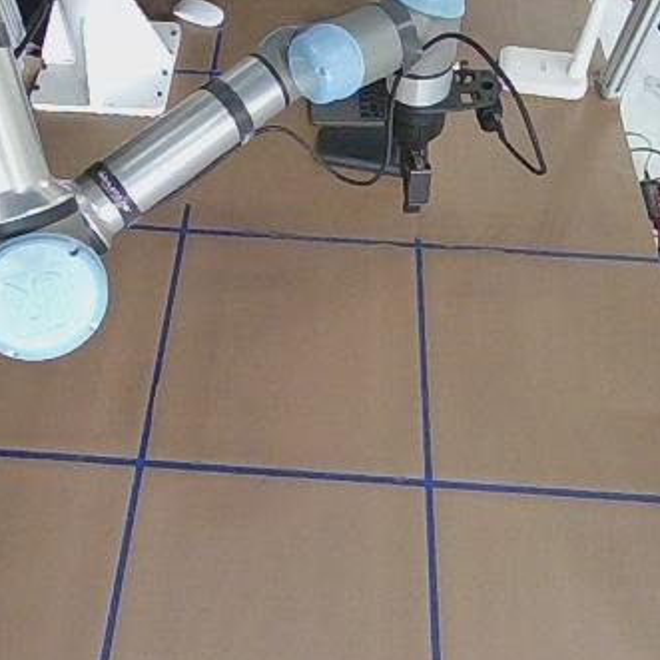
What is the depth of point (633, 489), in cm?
100.3
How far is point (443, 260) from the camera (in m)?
1.222
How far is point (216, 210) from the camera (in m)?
1.280
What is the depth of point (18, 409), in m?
1.068
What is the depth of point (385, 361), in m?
1.113
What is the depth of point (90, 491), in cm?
100.3
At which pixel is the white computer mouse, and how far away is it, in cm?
(198, 10), 156.5 cm
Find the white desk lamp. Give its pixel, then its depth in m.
(523, 70), 1.453 m
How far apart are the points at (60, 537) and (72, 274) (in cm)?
50.3
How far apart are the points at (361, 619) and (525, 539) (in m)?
0.239
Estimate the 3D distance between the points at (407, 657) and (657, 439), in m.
0.465
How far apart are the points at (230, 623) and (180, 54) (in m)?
1.054
